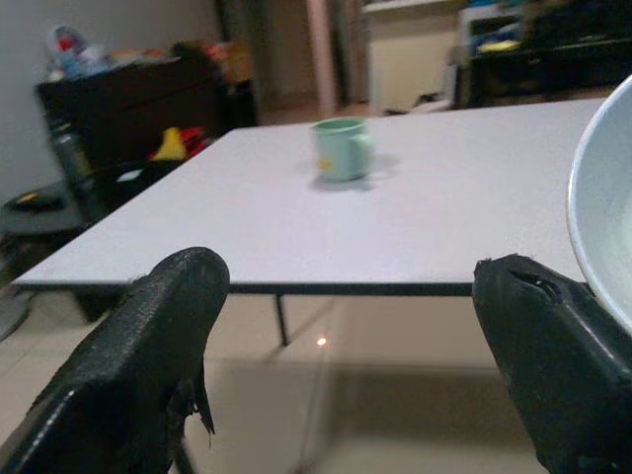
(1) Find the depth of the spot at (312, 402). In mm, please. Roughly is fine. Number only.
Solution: 1018
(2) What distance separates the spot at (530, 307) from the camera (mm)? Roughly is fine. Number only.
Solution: 77
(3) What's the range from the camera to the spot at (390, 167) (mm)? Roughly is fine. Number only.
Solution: 619
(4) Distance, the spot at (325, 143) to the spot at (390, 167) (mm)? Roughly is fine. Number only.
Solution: 128
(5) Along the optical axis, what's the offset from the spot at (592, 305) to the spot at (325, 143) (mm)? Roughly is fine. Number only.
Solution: 474
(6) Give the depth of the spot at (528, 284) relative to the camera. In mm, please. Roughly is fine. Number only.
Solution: 77
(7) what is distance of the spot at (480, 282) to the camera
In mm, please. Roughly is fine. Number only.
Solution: 98
